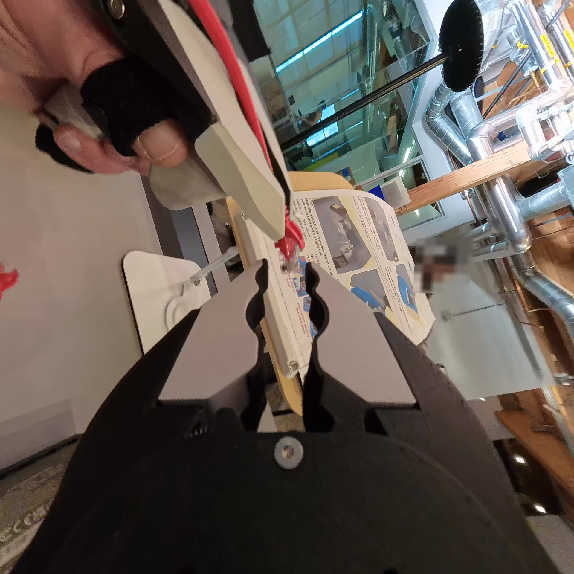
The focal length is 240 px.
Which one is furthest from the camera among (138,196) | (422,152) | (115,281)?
(422,152)

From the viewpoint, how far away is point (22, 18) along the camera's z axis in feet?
0.27

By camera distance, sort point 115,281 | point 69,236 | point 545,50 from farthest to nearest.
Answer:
point 545,50
point 115,281
point 69,236

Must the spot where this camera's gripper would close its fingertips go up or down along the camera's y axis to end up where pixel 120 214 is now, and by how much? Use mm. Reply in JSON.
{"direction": "up", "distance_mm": 89}

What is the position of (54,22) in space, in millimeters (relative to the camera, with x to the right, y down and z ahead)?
(-78, -89, 81)

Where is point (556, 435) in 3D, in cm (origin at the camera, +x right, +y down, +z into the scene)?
(516.9, 285.6, 462.4)

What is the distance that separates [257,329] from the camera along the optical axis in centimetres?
77.2

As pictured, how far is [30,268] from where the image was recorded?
0.23m

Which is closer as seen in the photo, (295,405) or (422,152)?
(295,405)

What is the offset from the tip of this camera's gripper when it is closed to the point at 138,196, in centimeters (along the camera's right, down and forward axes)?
(-24.1, -13.2, 23.8)

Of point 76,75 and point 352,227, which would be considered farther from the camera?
point 352,227

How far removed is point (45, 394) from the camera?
20.9 centimetres

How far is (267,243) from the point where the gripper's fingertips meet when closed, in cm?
17.1

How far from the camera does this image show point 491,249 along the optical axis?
2.78m

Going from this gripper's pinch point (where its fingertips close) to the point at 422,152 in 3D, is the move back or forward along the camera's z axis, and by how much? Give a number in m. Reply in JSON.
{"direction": "forward", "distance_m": 3.377}

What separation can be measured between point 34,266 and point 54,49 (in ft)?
0.75

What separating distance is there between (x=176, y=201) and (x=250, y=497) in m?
0.12

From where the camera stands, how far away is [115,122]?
0.302ft

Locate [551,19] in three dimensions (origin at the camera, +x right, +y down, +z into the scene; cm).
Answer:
(205.7, -207.5, 187.1)

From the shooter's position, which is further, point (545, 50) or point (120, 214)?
point (545, 50)

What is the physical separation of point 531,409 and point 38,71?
7497mm

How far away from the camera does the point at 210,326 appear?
86 mm

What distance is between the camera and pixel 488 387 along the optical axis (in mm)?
3832

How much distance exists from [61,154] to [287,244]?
5.72 inches

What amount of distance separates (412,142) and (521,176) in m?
1.74

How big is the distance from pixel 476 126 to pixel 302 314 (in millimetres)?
3256

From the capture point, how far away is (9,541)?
152 millimetres
